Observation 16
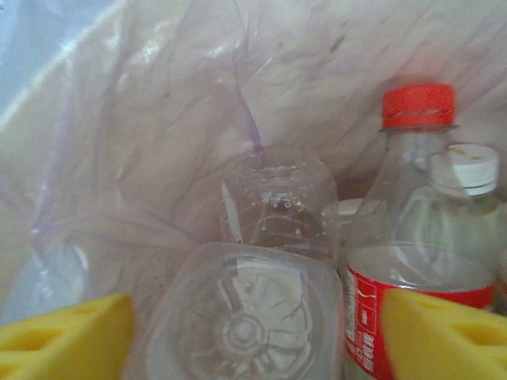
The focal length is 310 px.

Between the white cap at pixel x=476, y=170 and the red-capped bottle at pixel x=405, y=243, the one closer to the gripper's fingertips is the red-capped bottle.
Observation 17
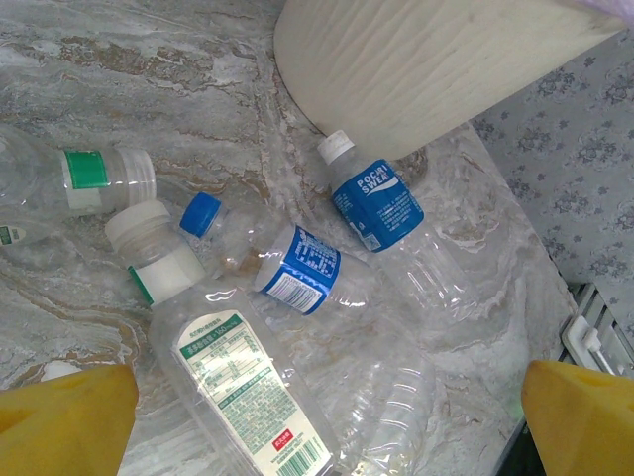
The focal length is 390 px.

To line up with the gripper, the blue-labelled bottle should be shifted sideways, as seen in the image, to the left.
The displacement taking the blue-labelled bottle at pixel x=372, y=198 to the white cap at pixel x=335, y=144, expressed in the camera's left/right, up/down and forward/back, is 32mm left, 51mm up and 14mm forward.
